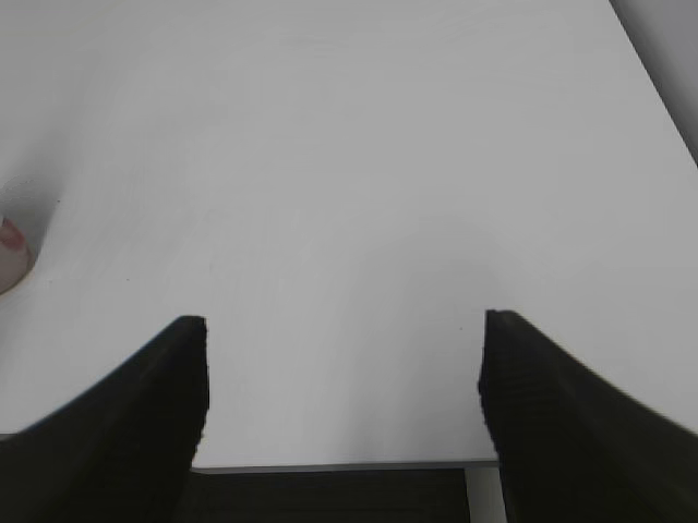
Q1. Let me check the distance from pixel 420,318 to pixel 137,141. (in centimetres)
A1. The distance from pixel 420,318 to pixel 137,141 is 32.5 centimetres.

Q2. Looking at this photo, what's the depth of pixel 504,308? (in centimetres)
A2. The camera is separated from pixel 504,308 by 38.0 centimetres.

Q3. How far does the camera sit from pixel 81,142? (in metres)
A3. The range from the camera to pixel 81,142 is 0.522 metres.

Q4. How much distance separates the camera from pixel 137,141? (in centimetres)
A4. The camera is separated from pixel 137,141 by 51.6 centimetres.

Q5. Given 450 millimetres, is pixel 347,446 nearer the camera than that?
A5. yep

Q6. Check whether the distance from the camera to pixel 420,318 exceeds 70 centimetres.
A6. nope

